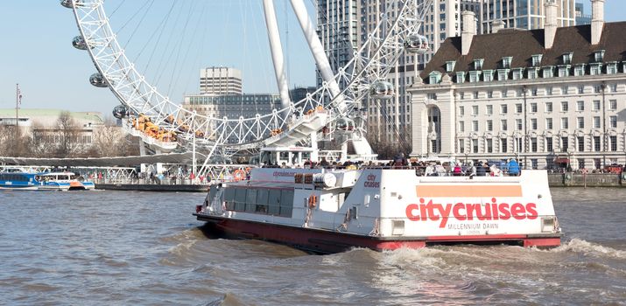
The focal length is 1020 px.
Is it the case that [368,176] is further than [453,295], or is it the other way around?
[368,176]

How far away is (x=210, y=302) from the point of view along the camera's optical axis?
24688mm

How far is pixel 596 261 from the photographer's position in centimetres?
2984

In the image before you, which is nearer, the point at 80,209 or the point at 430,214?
the point at 430,214

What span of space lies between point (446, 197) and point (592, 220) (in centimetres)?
1833

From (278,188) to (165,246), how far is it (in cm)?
465

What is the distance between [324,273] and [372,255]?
1975 mm

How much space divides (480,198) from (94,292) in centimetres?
1196

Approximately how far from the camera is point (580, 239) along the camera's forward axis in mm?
34562

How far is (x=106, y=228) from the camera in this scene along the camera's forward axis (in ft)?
151

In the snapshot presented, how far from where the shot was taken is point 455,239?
101ft

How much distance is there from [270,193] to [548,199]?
10547mm

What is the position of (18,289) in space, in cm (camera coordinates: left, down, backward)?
(792, 369, -2756)

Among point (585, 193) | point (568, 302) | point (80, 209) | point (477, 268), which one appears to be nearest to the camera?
point (568, 302)

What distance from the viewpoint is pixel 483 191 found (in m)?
31.5

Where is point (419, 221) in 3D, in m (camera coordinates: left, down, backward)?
(-3.20, 2.06, -30.64)

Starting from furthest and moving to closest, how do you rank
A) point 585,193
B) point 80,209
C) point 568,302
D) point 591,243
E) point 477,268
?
point 585,193, point 80,209, point 591,243, point 477,268, point 568,302

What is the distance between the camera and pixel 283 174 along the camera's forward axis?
37844 millimetres

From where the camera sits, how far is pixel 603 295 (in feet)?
80.4

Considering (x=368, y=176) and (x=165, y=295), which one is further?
(x=368, y=176)

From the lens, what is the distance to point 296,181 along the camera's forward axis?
119ft

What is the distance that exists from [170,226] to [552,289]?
24181 mm

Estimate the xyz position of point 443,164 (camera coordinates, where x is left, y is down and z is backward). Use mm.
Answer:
(-4246, 385, -33312)
